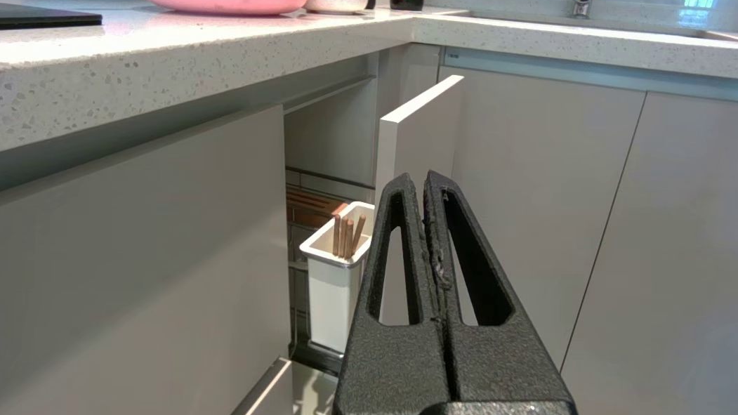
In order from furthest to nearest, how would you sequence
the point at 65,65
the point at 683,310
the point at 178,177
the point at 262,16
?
the point at 683,310 → the point at 262,16 → the point at 178,177 → the point at 65,65

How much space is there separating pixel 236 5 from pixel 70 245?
1.054 ft

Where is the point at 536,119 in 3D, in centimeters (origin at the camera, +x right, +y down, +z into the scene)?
(27.0, -14.3, 73.1)

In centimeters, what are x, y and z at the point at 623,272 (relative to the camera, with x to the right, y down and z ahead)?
(43.8, 11.2, 77.4)

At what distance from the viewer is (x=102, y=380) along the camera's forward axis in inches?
13.46

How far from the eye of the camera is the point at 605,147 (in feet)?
2.320

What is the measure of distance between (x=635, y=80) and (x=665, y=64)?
0.046 m

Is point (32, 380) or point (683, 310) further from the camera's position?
point (683, 310)

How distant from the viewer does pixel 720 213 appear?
0.676 m

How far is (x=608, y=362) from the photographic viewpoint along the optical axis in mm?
853

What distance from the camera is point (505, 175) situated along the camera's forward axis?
789mm

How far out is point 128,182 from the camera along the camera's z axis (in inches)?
12.73

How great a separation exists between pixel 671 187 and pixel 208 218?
67.3cm

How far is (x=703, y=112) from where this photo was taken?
634 millimetres

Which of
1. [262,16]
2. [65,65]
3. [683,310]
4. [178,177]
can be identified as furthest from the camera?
[683,310]

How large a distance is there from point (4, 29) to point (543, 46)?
2.067 ft

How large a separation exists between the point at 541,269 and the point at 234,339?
1.874ft

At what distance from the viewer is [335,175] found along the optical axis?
0.830 metres

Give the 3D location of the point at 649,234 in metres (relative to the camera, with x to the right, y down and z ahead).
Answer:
(0.457, 0.045, 0.733)

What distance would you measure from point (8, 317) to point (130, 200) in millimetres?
100

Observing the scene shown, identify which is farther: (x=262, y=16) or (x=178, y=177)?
(x=262, y=16)

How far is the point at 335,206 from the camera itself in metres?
0.703

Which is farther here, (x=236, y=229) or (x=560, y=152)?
(x=560, y=152)
